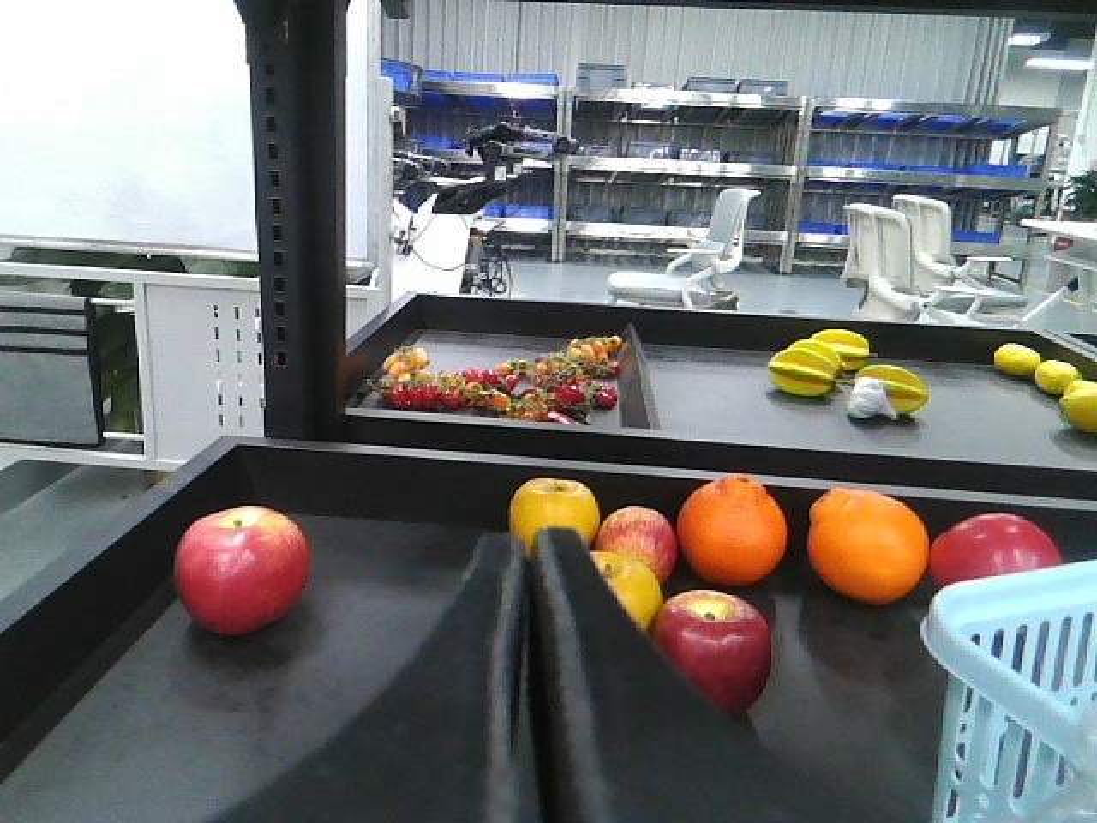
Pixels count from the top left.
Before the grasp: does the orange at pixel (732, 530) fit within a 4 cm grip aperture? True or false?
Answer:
False
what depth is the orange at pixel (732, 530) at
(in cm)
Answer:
About 71.7 cm
